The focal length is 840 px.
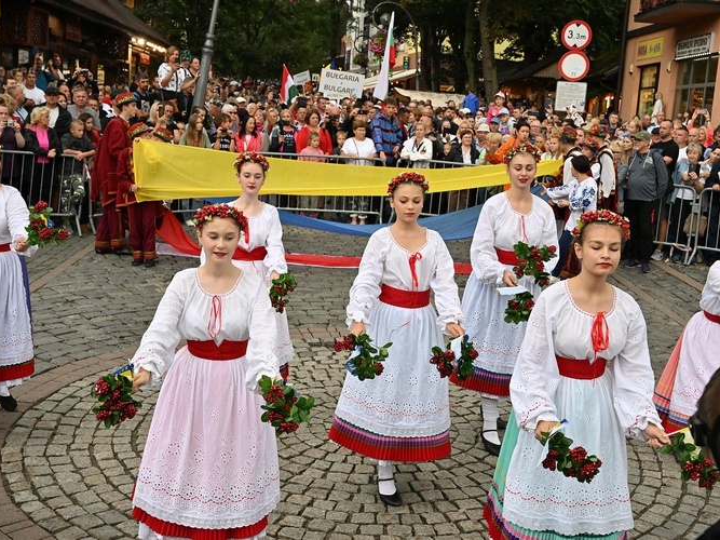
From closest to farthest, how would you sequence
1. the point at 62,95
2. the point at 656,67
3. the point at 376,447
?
the point at 376,447
the point at 62,95
the point at 656,67

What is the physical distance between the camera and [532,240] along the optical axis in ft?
22.4

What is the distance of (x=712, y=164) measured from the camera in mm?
13586

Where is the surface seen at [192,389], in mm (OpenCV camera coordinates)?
(-895, 638, 4469)

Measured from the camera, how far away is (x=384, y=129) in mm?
15969

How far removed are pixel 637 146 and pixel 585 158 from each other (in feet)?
8.38

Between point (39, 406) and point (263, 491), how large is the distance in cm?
320

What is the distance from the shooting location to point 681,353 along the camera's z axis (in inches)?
262

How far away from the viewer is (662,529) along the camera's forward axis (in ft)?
17.6

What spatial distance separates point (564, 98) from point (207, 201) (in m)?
6.28

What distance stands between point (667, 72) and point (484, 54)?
30.4 feet

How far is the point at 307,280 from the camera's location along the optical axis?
11772 mm

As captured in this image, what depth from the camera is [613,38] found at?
45.0 meters

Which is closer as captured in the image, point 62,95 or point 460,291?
point 460,291

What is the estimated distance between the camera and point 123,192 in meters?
12.1

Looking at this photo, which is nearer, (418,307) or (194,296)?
(194,296)

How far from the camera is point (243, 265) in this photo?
23.4 feet

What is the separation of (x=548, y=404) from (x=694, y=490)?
2392mm

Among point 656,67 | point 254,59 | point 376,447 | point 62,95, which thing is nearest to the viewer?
point 376,447

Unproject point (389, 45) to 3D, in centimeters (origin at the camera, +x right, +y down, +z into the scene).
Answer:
(79, -604, 2261)

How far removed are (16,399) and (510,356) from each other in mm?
4143

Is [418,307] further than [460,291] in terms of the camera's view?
No

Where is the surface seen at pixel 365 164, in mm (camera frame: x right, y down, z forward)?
(100, -1950, 15526)
